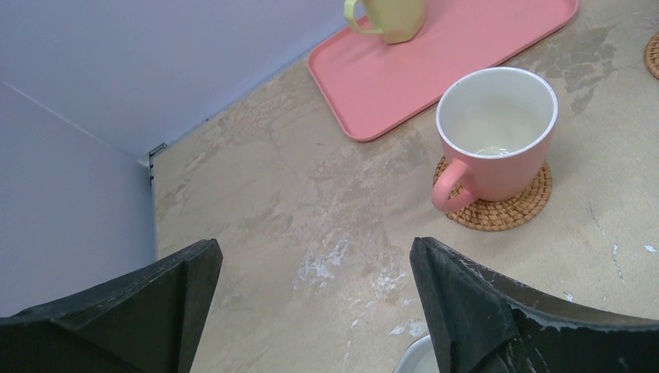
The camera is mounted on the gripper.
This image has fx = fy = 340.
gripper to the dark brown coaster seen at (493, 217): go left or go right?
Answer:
Right.
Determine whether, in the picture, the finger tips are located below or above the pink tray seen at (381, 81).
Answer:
Below.
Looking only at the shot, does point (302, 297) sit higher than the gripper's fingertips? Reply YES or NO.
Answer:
NO.
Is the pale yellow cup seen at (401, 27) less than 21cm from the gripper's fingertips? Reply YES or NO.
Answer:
NO.
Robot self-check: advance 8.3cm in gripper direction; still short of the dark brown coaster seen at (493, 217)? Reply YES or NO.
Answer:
YES.
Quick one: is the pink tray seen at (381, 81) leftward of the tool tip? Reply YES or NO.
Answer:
NO.
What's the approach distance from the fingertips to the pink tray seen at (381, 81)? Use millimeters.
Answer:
332mm.
